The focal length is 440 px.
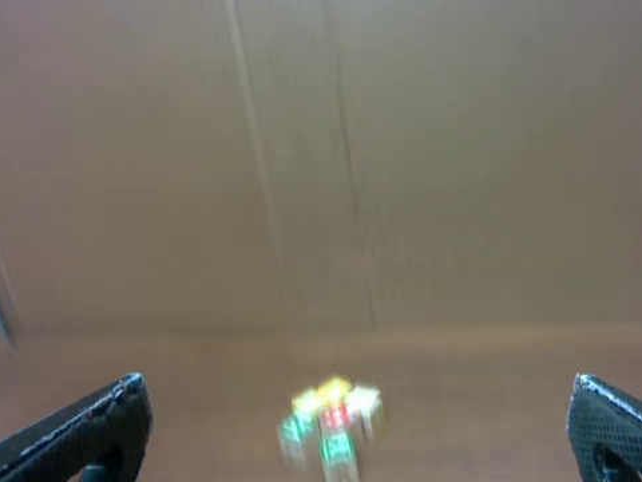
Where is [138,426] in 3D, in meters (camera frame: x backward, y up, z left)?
(-0.094, -0.039, 0.038)

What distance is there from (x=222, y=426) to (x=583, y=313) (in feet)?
1.59

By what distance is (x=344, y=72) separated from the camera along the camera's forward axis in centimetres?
58.1

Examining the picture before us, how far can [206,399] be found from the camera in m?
0.57

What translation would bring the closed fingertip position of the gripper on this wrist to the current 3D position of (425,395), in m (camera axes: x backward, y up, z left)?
(-0.392, -0.142, -0.112)

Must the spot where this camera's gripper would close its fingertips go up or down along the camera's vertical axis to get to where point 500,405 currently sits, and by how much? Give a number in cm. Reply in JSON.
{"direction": "down", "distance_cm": 13.9}

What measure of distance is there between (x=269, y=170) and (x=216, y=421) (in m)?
0.35

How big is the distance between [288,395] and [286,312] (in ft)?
0.62

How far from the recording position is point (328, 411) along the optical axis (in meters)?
0.45

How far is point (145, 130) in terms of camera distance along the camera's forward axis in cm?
71.4

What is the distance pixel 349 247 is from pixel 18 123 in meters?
0.63

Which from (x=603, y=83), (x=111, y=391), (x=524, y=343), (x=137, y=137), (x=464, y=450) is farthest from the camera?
(x=137, y=137)

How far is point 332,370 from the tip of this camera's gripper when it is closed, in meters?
0.50

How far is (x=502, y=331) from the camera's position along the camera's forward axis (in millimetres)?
584

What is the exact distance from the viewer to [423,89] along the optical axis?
1.812 feet

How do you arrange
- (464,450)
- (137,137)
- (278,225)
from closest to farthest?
(464,450), (278,225), (137,137)

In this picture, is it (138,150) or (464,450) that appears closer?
(464,450)

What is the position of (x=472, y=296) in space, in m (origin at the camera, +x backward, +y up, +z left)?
(-0.603, -0.079, -0.217)

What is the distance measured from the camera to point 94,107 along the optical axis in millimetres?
737

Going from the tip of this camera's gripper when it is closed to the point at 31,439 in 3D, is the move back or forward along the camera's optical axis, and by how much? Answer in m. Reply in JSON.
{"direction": "back", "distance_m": 0.027}

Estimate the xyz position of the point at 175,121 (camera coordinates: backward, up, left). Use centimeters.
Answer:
(-69.0, 18.5, 22.3)

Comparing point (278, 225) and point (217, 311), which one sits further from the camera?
point (217, 311)

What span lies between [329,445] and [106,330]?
2.088ft

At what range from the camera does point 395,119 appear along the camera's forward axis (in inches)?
22.63

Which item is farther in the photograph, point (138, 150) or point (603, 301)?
point (138, 150)

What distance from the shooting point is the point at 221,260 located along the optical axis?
732 mm

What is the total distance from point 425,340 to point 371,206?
0.672 ft
